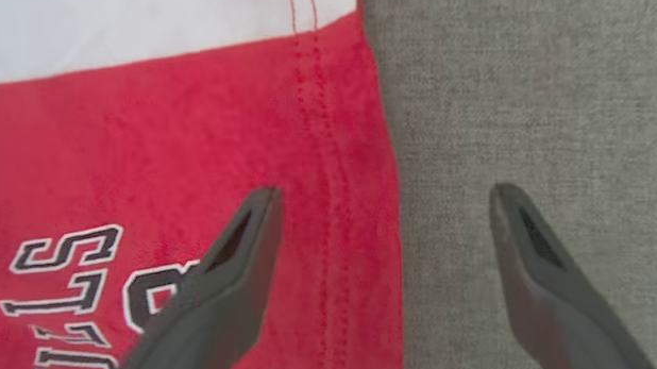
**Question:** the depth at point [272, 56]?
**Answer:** 12.6 cm

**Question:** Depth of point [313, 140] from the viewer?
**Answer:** 12.5 cm

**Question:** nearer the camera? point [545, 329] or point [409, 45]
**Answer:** point [545, 329]

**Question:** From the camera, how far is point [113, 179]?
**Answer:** 14.0 cm

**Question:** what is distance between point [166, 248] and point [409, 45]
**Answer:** 7.8 cm

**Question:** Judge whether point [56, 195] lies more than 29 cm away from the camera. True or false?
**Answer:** false

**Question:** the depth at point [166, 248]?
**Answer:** 13.7 cm

